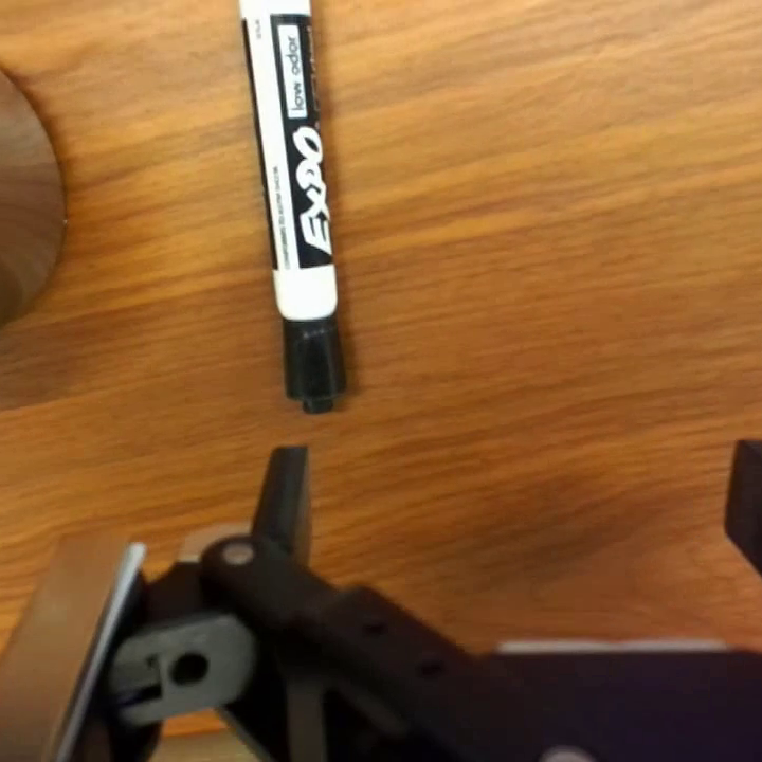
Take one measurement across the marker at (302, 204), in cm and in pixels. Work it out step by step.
True span: about 1.7 cm
Opposite edges: (267, 208), (327, 202)
Apparent span = sqrt((327 - 267)^2 + (208 - 202)^2) = 60 px
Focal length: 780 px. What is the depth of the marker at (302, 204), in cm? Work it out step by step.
Depth = focal length * true span / apparent span = 780 * 1.7 / 60 = 22.1 cm
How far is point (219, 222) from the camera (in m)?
0.23
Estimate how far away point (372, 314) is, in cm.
23.5
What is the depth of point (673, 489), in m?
0.24
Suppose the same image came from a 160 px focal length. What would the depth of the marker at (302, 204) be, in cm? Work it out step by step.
Depth = focal length * true span / apparent span = 160 * 1.7 / 60 = 4.5 cm
